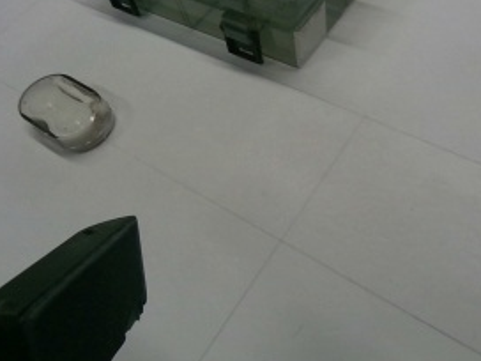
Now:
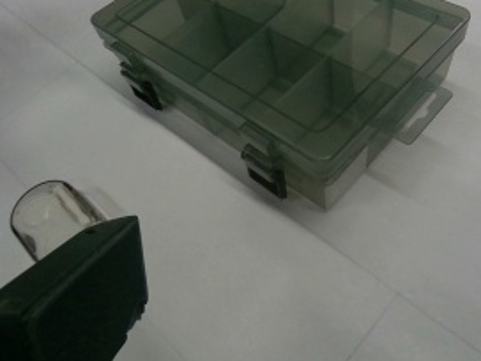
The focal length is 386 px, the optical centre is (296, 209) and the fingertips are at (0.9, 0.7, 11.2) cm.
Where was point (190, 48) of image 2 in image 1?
out of view
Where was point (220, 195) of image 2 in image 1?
[205, 72]
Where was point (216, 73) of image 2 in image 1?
out of view
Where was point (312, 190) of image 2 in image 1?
[284, 44]
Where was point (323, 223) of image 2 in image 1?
[298, 77]
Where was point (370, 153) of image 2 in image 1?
[328, 13]
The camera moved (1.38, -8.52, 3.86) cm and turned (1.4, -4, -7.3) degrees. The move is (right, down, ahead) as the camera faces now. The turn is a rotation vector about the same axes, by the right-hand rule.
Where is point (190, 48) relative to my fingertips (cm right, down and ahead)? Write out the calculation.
Match in image 1: out of view, so can't triangulate
Depth by eye ≈ 25.3 cm
Right of the camera ≈ -7.0 cm
Down from the camera ≈ -10.7 cm
From the fingertips = (right, down, depth) − fingertips = (-7.0, -10.7, 25.3) − (0.9, 0.7, 11.2) = (-7.9, -11.4, 14.1) cm
Between the fingers? no
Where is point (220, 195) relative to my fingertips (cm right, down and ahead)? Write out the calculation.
Match in image 1: (205, 72)
Lens distortion: small
Corrected for the turn = (205, 72) rotated by (-1.4, 4, 7.3) degrees = (251, 76)
Disparity in y = 76 − 195 = -119 px
Pixels from centre = 76 − 209 = -133 px
Depth = (focal length × move down − pixels from centre × move ahead) / disparity = (386 × (-8.52) − (-133) × 3.86) / (-119) = (-3288.72 − (-513.38)) / (-119) = -2775.34 / (-119) = 23.3 cm
Right of the camera = (x − centre x) × depth / focal length = (220 − 296) × 23.3 / 386 = -4.6 cm
Down from the camera = (y − centre y) × depth / focal length = (195 − 209) × 23.3 / 386 = -0.8 cm
From the fingertips = (right, down, depth) − fingertips = (-4.6, -0.8, 23.3) − (0.9, 0.7, 11.2) = (-5.5, -1.5, 12.1) cm
Between the fingers? no
